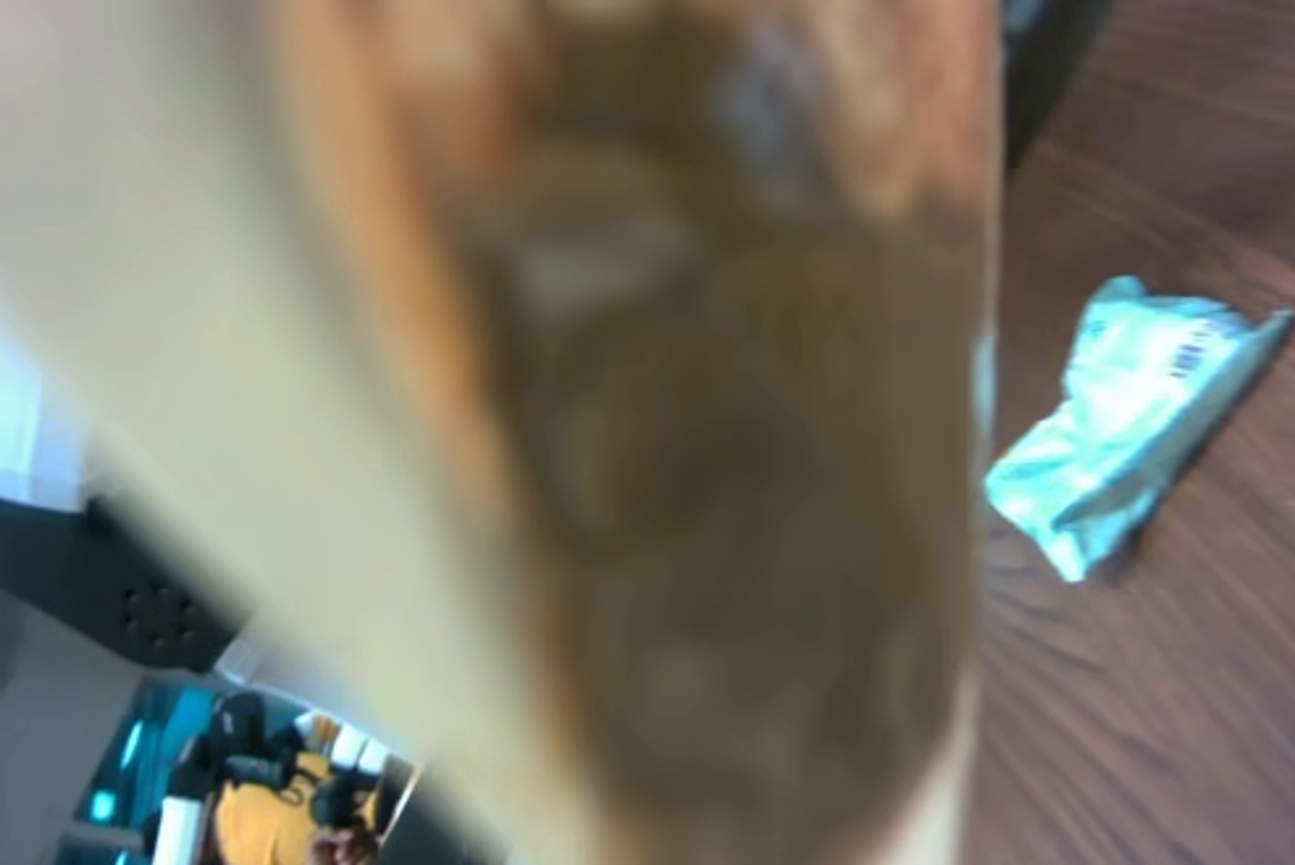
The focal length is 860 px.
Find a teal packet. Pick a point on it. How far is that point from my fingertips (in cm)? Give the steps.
Where the fingertips would meet: at (537, 782), depth ≈ 9.5 cm
Teal packet: at (1167, 364), depth ≈ 33.9 cm
Forward = object depth − fingertip depth = 33.9 − 9.5 = 24.4 cm
Right of the fingertips ≈ 25.2 cm
Down from the fingertips ≈ -7.7 cm
Total distance = √(forward² + right² + down²) = √(24.4² + 25.2² + (-7.7)²) = 35.9 cm
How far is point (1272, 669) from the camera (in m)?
0.290
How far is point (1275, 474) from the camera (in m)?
0.308
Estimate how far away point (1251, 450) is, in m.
0.319
